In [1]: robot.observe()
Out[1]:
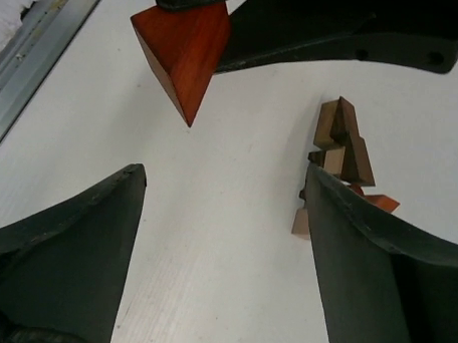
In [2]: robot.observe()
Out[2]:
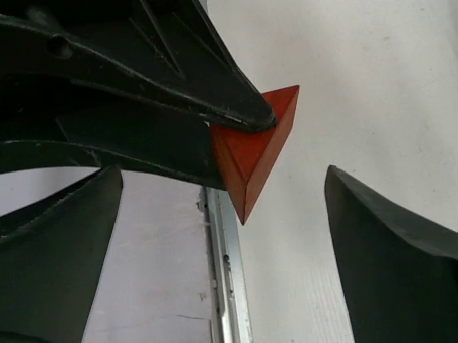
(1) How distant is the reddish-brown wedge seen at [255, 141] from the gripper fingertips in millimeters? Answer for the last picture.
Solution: 18 mm
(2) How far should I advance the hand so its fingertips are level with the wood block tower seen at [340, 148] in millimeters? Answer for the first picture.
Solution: 193 mm
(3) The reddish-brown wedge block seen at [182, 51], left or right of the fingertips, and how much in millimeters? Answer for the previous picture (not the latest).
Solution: 15 mm left
